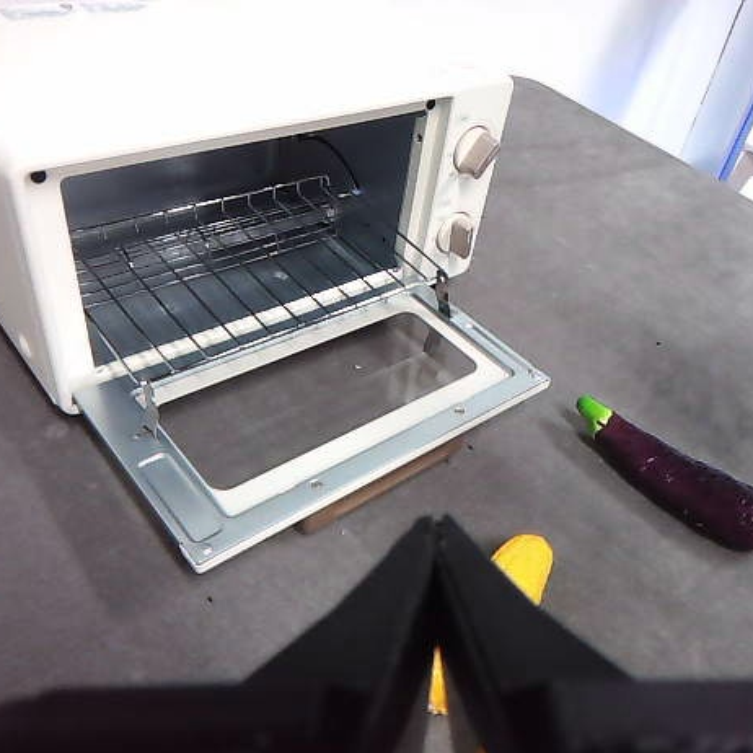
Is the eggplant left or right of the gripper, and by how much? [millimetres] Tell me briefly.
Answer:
Maybe 200 mm to the right.
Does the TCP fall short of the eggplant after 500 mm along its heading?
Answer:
no
